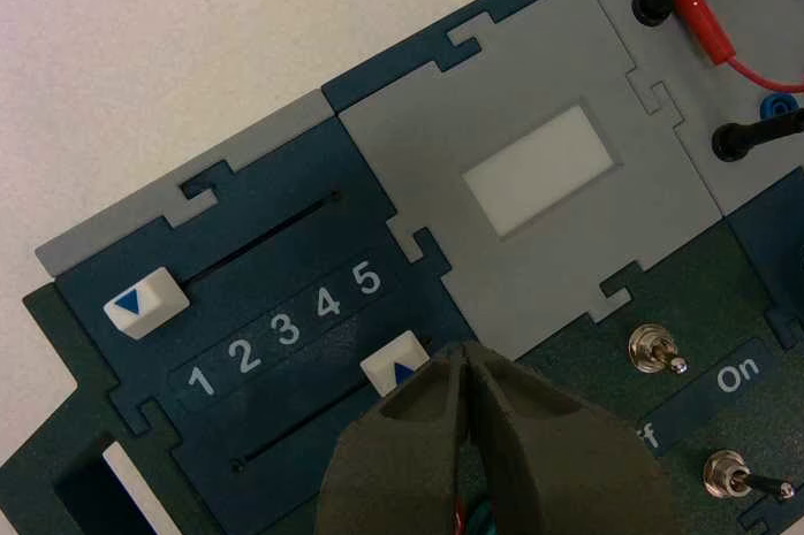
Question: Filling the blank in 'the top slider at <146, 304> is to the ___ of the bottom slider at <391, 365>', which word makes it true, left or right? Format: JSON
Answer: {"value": "left"}

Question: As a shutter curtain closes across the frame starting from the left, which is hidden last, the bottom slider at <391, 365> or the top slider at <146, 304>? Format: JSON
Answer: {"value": "the bottom slider"}

